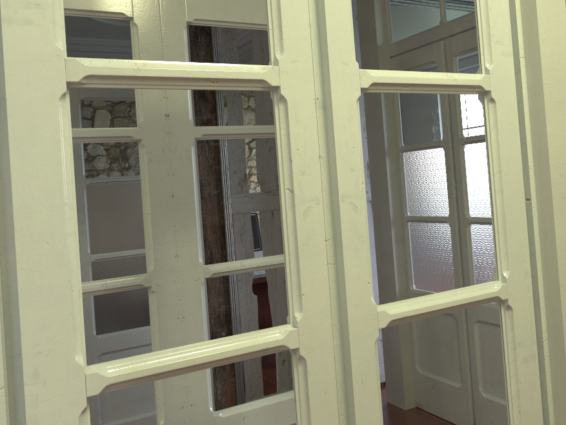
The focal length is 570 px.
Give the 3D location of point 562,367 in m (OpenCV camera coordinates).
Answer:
(0.60, 0.33, 1.24)

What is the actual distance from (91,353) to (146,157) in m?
1.78

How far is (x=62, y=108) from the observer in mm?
793

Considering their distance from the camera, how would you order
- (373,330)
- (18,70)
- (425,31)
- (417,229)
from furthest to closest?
(417,229) > (425,31) > (373,330) > (18,70)

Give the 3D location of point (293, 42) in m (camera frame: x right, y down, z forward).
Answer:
(0.02, -0.29, 0.96)

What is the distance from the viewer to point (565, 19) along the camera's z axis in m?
1.24

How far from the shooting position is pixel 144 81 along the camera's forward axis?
846 millimetres

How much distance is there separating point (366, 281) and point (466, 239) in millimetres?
2246

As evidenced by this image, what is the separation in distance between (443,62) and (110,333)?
2.36m

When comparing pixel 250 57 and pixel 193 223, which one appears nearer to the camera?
pixel 193 223

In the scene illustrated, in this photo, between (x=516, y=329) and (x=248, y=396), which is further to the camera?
(x=248, y=396)

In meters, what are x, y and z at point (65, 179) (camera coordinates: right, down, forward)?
(-0.30, -0.05, 0.79)

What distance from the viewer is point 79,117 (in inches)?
120

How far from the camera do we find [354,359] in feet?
3.35

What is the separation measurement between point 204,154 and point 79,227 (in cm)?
82

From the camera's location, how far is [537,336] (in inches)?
49.9

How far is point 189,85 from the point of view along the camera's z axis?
2.89ft

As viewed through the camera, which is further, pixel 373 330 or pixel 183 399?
pixel 183 399

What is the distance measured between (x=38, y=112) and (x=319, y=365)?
597 mm

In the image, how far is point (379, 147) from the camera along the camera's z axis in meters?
3.56

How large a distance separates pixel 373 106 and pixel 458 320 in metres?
1.38

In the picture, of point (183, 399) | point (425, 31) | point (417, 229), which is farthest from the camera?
point (417, 229)

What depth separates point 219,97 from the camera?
3.42 meters
